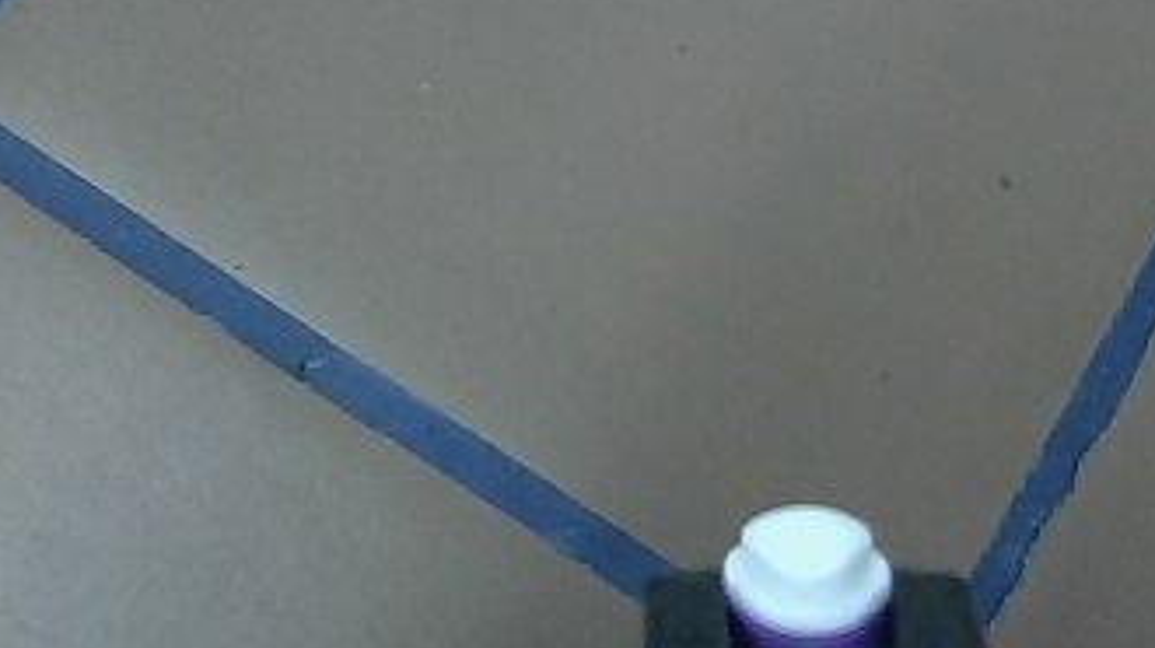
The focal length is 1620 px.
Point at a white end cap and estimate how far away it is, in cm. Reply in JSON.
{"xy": [803, 576], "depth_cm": 14.3}
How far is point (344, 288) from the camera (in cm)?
33.4
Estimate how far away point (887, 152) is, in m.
0.349
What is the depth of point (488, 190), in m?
0.341
